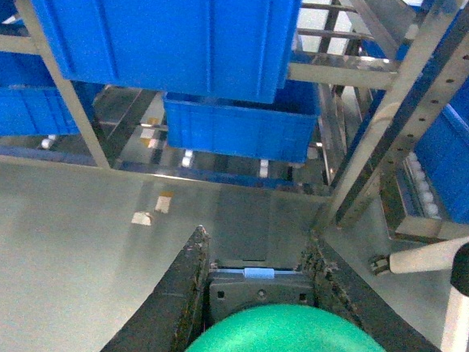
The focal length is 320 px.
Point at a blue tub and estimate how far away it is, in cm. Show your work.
Position in the image: (205, 29)
Edge pixels: (45, 32), (293, 32)
Size in pixels = 293 - 45 = 248 px
Physical size ≈ 32.1 cm
Distance from the camera = focal length * physical size / size in pixels = 320 * 32.1 / 248 = 41.4 cm
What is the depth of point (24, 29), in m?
0.59
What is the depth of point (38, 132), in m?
0.99
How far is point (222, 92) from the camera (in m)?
0.44
